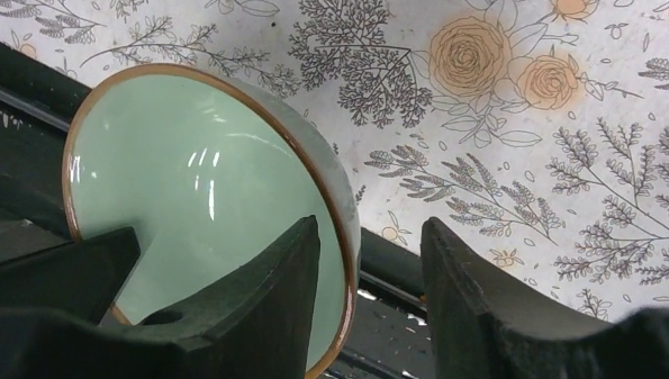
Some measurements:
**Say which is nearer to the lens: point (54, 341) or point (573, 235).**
Of point (54, 341) and point (573, 235), nearest the camera position is point (54, 341).

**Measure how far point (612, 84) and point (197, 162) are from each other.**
distance from point (612, 84) to point (197, 162) is roughly 7.7 in

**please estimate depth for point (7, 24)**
The range from the camera to point (7, 24) is 11.4 in.

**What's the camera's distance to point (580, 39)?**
The camera sees point (580, 39) at a depth of 8.7 in.

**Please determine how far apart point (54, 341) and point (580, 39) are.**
The distance separating point (54, 341) and point (580, 39) is roughly 9.6 in.

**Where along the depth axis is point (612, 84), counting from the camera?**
Point (612, 84) has a depth from the camera of 8.8 in.

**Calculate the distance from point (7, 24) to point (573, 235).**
The vector from point (7, 24) to point (573, 235) has a length of 13.4 in.

